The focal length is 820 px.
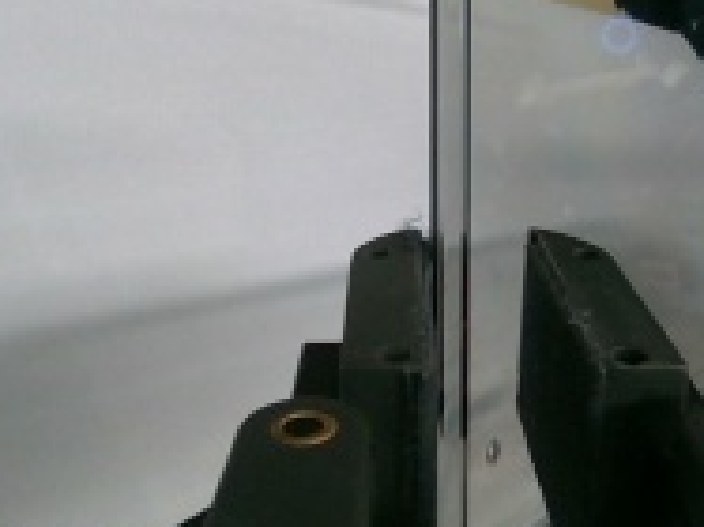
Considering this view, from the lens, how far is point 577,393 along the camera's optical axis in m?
0.08

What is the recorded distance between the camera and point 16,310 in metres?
0.14

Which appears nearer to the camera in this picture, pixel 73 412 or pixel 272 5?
pixel 73 412

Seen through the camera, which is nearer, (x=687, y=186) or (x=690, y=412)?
(x=690, y=412)

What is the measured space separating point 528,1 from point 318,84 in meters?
0.11

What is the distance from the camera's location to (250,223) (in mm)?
181

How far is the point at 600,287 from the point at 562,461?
0.02 meters

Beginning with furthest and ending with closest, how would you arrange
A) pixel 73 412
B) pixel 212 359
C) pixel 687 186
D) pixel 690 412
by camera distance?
pixel 687 186 > pixel 212 359 > pixel 73 412 > pixel 690 412

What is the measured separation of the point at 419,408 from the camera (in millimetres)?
78

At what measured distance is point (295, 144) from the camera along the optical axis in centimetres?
20.7

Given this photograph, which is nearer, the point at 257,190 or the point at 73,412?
the point at 73,412

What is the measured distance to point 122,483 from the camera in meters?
0.13

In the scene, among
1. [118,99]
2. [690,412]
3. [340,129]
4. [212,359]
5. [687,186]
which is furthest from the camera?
[340,129]

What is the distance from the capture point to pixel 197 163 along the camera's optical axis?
0.593 feet

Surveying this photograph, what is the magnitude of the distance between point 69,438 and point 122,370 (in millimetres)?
16

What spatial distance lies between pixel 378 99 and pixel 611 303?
0.17 metres

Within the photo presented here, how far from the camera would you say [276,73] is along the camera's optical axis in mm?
218

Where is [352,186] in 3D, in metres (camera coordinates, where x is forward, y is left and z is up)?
(0.212, 0.000, 0.020)

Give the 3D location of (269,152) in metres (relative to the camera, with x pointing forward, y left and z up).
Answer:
(0.198, 0.020, 0.027)

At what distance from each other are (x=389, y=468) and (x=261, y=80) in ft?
0.50

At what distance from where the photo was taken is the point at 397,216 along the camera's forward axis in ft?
0.71

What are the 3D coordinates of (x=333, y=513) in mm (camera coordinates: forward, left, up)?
(60, 1, -18)

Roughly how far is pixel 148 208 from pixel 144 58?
4.3cm
